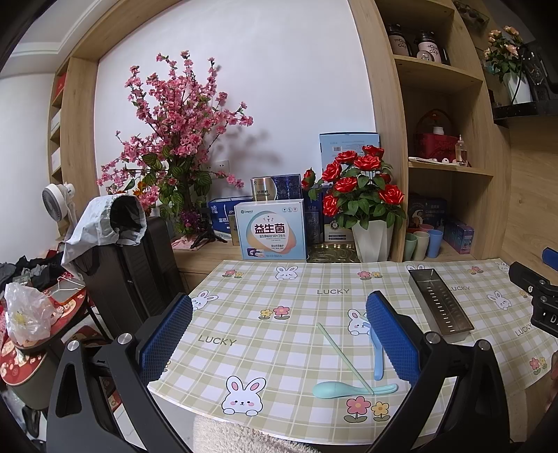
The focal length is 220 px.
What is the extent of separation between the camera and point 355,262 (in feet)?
2.57

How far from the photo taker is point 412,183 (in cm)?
87.8

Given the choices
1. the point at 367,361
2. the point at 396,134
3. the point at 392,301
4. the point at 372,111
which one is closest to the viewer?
the point at 367,361

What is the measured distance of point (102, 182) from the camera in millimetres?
756

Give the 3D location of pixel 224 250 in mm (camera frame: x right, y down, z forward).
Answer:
(-259, 94, 1036)

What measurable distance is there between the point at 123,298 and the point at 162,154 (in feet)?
2.28

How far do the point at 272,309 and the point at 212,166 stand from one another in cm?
89.3

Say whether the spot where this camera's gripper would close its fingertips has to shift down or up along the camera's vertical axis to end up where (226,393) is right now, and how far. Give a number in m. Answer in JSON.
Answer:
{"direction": "down", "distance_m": 0.257}

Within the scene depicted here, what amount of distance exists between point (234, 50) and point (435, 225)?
55.89 inches

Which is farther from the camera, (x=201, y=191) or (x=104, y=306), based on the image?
(x=201, y=191)

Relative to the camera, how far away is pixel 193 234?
1134 millimetres

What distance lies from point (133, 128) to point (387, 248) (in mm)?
1731

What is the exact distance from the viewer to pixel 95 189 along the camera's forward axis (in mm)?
1348

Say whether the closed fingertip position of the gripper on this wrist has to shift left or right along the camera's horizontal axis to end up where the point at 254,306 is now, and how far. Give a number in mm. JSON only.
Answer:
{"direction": "left", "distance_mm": 62}

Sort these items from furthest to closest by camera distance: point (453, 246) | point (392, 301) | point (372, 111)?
point (372, 111)
point (453, 246)
point (392, 301)

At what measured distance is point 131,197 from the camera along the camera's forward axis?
2.098ft

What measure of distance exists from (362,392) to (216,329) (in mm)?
361

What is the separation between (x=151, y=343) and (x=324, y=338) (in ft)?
1.41

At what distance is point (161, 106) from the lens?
2.577ft

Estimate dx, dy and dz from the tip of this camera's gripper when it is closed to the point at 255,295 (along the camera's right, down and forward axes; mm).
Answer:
(-63, 153, 478)

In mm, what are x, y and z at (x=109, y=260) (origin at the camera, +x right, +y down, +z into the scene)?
(-584, 102, 576)

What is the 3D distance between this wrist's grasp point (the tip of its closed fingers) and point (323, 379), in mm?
313

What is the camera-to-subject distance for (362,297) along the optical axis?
542 millimetres

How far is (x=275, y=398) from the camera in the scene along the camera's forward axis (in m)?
0.29

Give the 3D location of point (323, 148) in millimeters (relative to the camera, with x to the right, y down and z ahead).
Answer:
(206, -368, 887)

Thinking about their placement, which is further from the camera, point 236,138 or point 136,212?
point 236,138

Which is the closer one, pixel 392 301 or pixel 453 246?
pixel 392 301
